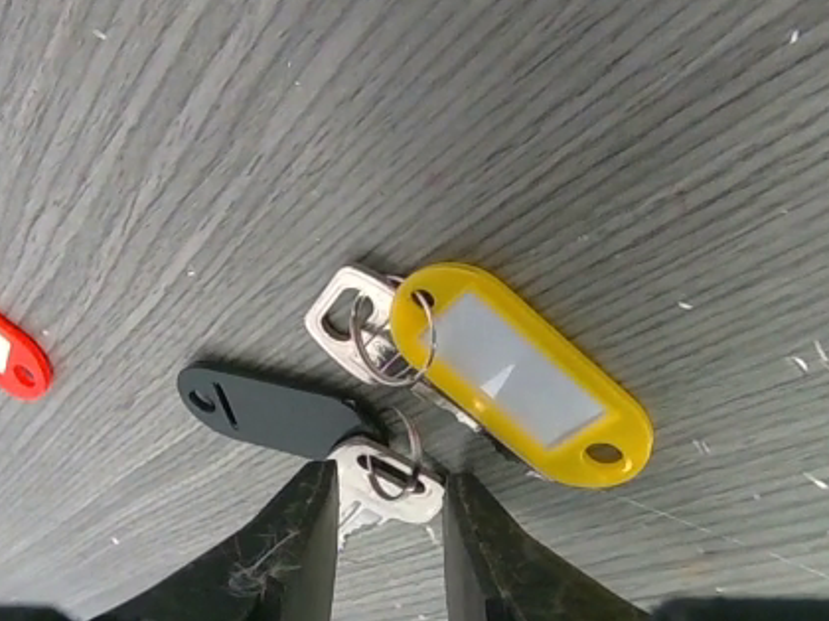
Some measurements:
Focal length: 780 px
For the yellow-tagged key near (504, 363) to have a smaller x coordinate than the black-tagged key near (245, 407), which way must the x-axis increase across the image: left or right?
left
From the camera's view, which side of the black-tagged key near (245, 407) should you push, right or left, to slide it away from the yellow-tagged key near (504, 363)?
right
